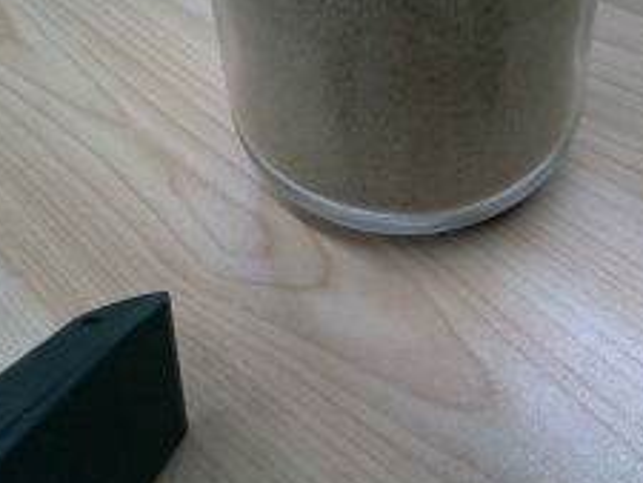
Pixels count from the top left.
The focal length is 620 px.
Which has the larger distance to the camera, point (x=235, y=210) or point (x=524, y=395)? Point (x=235, y=210).
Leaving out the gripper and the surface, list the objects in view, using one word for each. Jar
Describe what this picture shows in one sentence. A clear container filled with a brownish powder stands on a light wood-grain surface, with a black gripper finger at the lower left.
How far away does the jar @ (x=404, y=55) sit from the point where this was shot? Round it. 8 centimeters.
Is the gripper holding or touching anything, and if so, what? No, the gripper isn't holding or touching any object.
Checking: how far is point (x=201, y=95) from my camera right now? Round it. 14 centimeters.
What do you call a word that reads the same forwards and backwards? A palindrome
